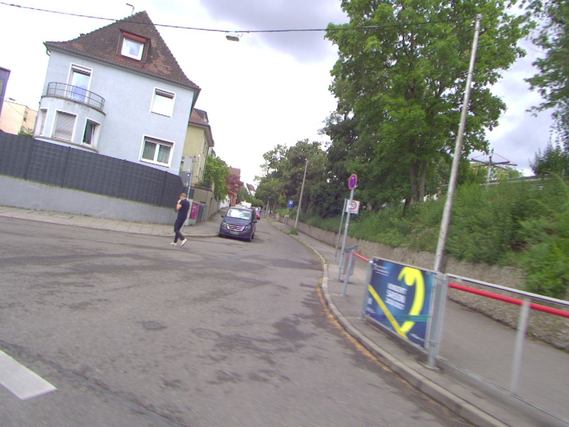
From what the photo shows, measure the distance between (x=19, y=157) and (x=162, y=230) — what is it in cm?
694

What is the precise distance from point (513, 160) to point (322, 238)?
58.9ft

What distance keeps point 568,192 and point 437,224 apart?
15.1 feet

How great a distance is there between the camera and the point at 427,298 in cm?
511

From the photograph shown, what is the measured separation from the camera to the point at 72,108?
20763 millimetres

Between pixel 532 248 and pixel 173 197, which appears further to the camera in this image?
pixel 173 197

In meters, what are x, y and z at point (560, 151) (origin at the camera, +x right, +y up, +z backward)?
(11.61, 2.51, -16.52)

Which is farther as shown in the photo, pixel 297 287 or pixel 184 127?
pixel 184 127

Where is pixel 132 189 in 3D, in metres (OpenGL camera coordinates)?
(-7.46, 1.15, -18.99)

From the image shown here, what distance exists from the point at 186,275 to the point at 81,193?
12.4 m

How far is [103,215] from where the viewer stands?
18.3 metres

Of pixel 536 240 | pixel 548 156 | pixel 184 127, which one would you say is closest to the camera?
pixel 536 240

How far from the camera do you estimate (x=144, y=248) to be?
37.6 ft

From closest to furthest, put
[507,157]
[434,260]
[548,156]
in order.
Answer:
[434,260]
[548,156]
[507,157]

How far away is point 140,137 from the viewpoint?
76.7ft

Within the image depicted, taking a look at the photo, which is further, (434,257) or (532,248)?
(434,257)

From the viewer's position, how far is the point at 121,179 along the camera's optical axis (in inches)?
735

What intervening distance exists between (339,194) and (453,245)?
92.8ft

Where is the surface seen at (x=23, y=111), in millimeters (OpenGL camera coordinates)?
(-48484, 18138, -71745)

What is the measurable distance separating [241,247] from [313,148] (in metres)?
36.0

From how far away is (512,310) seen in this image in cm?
835

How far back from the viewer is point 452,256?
11.6m

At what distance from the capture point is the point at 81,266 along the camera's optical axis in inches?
289
